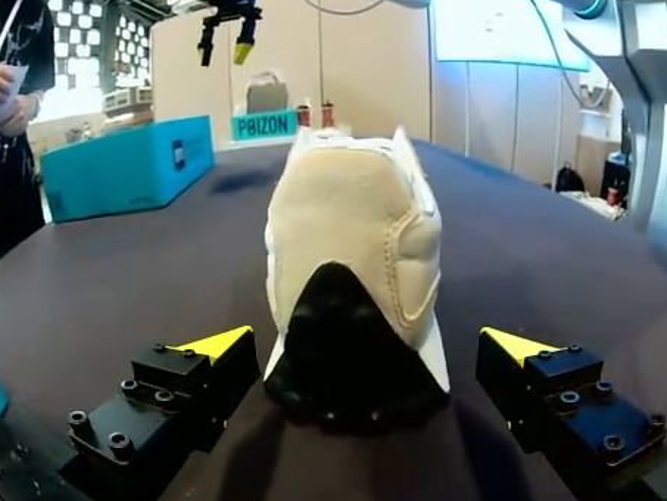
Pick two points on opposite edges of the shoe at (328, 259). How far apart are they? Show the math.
True span ≈ 6.6 cm
Edges: (268, 259), (437, 260)
Span in the image = sqrt((437 - 268)^2 + (260 - 259)^2) = 169 px
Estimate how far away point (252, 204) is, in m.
0.44
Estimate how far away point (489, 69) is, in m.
2.22
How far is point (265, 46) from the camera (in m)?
2.07
